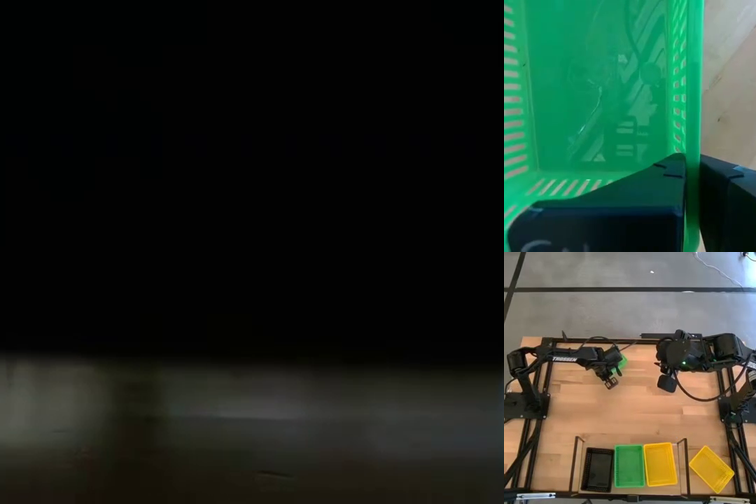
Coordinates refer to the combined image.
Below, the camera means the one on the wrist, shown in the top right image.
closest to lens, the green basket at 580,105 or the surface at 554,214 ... The surface at 554,214
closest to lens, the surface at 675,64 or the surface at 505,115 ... The surface at 675,64
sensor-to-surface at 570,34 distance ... 13.6 cm
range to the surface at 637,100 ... 13.2 cm
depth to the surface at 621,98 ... 13.4 cm
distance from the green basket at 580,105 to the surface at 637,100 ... 3.4 cm
